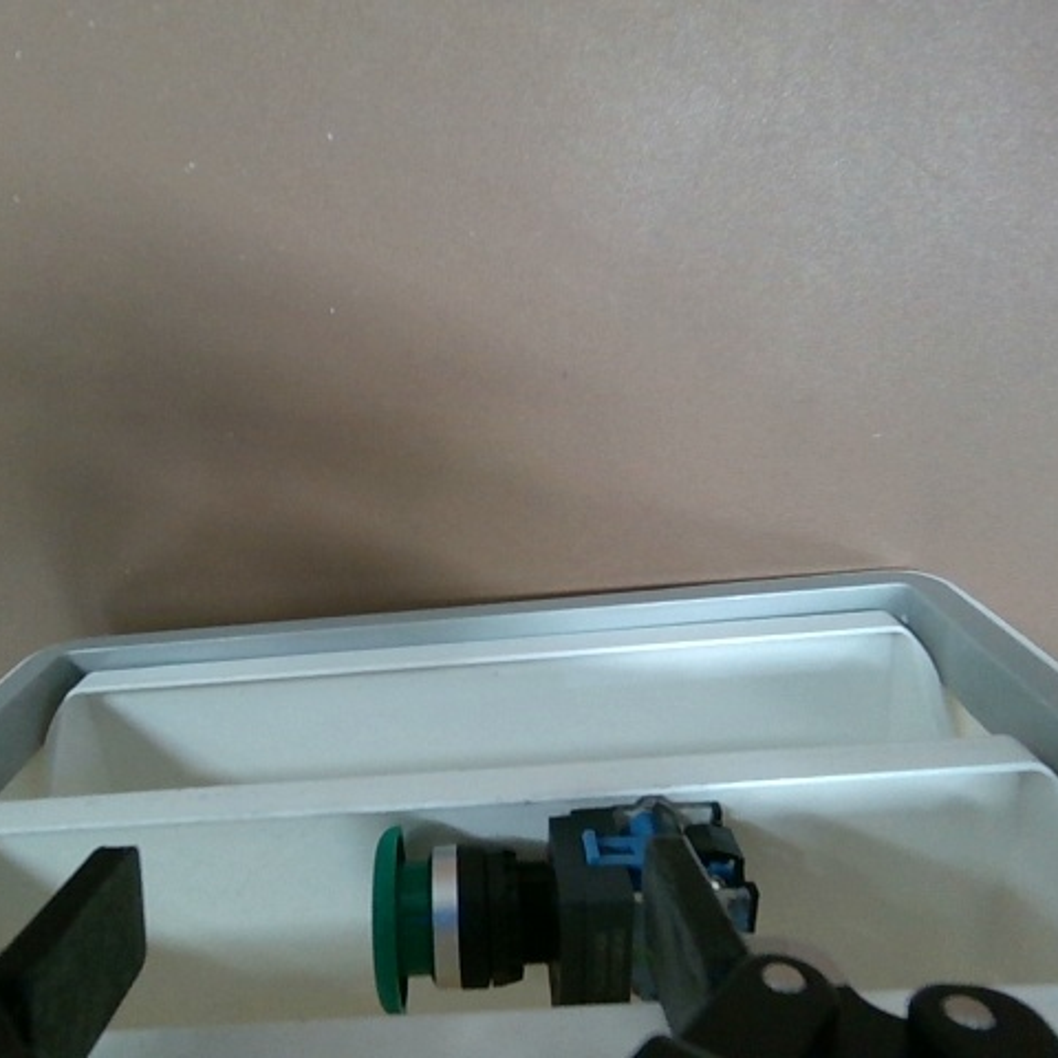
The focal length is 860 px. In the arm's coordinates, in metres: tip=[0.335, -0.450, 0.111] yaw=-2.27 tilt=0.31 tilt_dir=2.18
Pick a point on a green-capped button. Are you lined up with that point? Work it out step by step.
Green-capped button: pixel (468, 918)
Spot straight below the gripper: (398, 861)
Offset right in the picture: about 0.014 m
Offset up in the picture: about -0.013 m
Picture right, in the arm's axes = (cos(yaw), sin(yaw)) = (cos(-2.27), sin(-2.27)) = (-0.644, -0.765)
Picture up, in the arm's axes = (-sin(yaw), cos(yaw)) = (0.765, -0.644)
Move = offset right * picture right + offset up * picture up = 0.014 * (-0.644, -0.765) + (-0.013) * (0.765, -0.644) = (-0.019, -0.002) m
Target = tip + move = (0.335, -0.450) + (-0.019, -0.002) = (0.316, -0.452) m
Length of the move = sqrt((-0.019)^2 + (-0.002)^2) = 0.019 m
Lined up (within 0.02 m)? 0.019 < 0.02, so yes
